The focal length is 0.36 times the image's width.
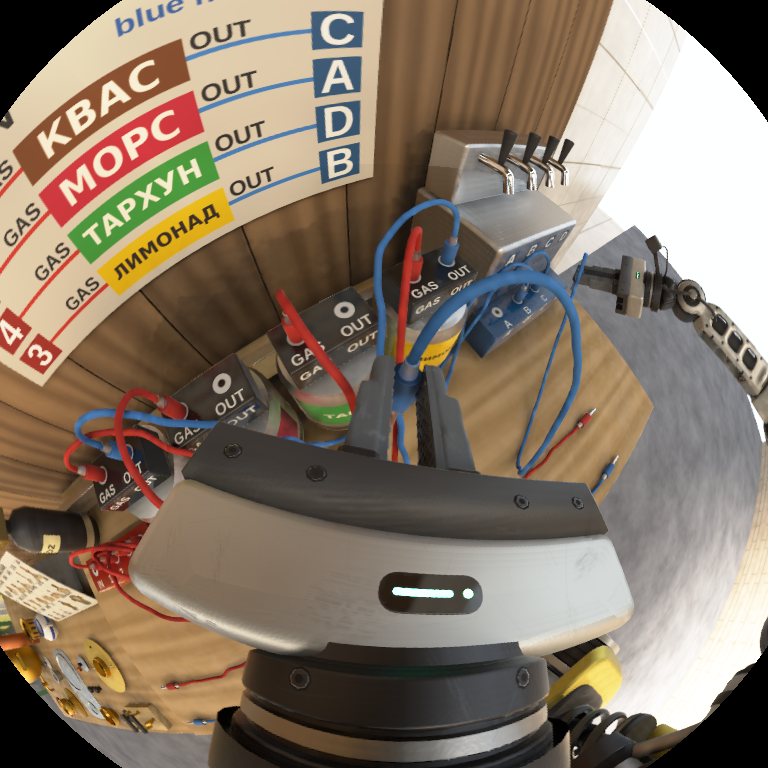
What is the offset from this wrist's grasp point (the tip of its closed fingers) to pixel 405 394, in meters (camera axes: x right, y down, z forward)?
(-0.001, 0.010, -0.006)

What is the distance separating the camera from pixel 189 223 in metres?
0.218

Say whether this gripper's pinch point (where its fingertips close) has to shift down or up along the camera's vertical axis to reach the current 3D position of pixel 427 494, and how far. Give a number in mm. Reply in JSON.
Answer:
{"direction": "down", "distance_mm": 29}

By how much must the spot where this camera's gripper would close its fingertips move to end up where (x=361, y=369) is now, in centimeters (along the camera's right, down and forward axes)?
(-3.5, -1.1, 13.5)

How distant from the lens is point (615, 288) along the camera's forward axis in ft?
1.103

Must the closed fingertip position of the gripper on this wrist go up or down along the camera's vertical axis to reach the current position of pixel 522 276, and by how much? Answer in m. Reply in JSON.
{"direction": "up", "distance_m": 0.041}

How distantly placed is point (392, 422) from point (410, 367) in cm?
6.1

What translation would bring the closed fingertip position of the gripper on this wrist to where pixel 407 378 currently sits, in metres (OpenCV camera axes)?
(0.000, 0.001, -0.013)

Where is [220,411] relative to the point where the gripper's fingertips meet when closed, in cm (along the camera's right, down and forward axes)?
(-15.5, 2.8, 6.4)

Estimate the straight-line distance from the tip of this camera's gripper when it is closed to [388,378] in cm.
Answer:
2.8

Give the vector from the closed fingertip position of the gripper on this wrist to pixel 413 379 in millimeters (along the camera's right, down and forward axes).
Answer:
(3, 2, -11)

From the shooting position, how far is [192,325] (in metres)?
0.339

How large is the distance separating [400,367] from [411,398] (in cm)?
2.1

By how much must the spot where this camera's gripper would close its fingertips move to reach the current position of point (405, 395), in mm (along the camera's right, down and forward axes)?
(-1, 10, -5)

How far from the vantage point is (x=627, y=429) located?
43.3cm

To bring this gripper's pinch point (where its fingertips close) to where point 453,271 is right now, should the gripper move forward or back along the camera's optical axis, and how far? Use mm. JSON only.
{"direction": "forward", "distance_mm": 137}

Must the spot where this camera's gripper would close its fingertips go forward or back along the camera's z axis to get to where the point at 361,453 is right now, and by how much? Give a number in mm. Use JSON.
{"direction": "back", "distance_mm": 73}

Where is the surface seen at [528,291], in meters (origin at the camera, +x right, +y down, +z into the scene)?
(0.265, -0.170, 0.448)

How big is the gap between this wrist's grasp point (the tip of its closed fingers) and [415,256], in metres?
0.154
